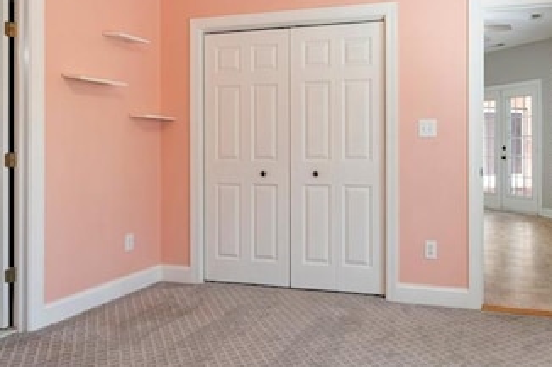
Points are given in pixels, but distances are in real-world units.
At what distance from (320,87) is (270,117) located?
1.57ft

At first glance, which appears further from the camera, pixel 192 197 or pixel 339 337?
pixel 192 197

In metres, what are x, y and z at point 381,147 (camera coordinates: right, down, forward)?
(0.78, -0.26, 3.38)

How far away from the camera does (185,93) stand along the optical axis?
3976 mm

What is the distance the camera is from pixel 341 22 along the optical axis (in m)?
3.40

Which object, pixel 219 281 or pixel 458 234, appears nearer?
pixel 458 234

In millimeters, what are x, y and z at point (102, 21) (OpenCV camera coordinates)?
(-1201, -1160, 3479)

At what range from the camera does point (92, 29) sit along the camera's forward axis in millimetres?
3402

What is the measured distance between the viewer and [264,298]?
3.60 m

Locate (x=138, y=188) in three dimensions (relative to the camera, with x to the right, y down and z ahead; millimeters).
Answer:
(-1029, 17, 3919)

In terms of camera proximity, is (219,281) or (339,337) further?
(219,281)

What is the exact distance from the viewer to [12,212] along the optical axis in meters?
3.17

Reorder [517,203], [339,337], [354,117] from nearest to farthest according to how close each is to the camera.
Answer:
[339,337] < [354,117] < [517,203]

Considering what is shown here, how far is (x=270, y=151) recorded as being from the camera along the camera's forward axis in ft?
12.4

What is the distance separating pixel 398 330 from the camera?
288 cm

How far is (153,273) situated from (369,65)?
2.38 m

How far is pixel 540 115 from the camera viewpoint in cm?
662

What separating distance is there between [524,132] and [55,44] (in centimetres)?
657

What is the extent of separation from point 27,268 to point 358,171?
84.6 inches

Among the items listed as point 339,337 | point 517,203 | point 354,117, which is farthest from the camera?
point 517,203

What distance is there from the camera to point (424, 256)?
329 centimetres

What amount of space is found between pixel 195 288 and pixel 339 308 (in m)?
1.21

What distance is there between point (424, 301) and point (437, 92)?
145cm
